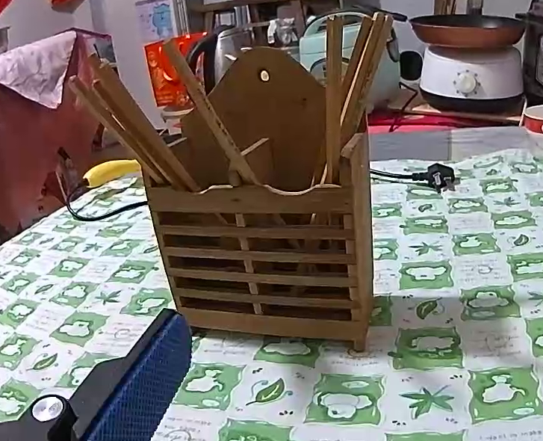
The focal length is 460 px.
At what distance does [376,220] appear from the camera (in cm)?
47.5

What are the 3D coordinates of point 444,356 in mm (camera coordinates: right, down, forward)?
(108, 90, 274)

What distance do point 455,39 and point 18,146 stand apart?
1589 millimetres

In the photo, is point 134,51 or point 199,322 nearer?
point 199,322

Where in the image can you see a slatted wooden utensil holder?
(267, 256)

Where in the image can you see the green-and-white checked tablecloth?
(498, 272)

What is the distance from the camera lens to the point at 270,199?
279 millimetres

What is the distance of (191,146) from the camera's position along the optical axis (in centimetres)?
34.8

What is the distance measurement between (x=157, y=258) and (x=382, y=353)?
26.6 centimetres

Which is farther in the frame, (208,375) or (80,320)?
(80,320)

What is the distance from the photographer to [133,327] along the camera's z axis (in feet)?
1.193

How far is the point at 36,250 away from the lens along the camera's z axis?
0.540 metres

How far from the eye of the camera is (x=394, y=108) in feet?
3.127

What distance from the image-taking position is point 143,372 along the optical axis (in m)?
0.096

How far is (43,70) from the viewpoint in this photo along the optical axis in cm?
165.4

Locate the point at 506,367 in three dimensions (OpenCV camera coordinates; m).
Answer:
(0.141, 0.095, 0.249)

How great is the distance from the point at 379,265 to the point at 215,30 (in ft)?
3.080

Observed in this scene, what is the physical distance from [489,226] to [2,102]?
1.688 m
